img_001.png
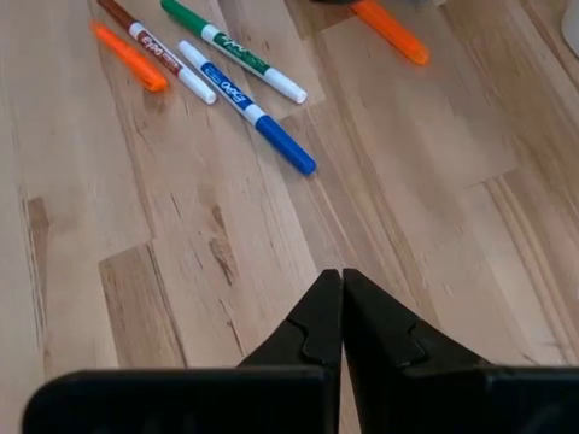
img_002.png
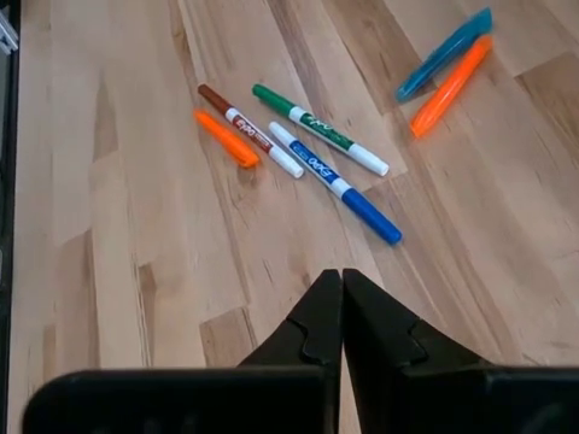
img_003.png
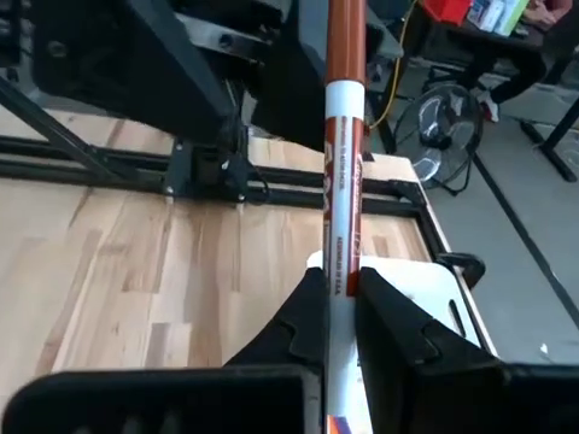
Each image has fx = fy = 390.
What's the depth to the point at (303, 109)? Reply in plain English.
14.1 centimeters.

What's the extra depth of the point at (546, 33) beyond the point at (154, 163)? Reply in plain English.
150.0 centimeters, approximately.

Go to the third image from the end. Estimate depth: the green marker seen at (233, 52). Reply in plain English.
That's 26.0 centimeters.

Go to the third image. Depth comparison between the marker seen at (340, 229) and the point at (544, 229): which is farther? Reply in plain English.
That would be the point at (544, 229).

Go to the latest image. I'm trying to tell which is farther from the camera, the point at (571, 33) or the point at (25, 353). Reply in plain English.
The farther one is the point at (571, 33).

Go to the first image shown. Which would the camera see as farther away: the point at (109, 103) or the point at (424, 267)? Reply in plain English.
It would be the point at (109, 103).

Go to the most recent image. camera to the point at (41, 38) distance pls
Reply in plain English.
Roughly 11.8 centimeters from the viewpoint.

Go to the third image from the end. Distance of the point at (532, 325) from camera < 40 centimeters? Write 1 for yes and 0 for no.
1

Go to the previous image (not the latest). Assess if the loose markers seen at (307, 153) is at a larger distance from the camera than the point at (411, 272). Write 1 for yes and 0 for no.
1

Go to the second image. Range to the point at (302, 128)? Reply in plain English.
Looks like 30.0 centimeters.

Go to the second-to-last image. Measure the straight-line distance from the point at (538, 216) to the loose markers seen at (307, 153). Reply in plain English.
approx 15.2 centimeters

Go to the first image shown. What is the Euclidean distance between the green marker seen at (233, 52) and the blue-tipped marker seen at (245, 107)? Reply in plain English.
It comes to 4.3 centimeters.

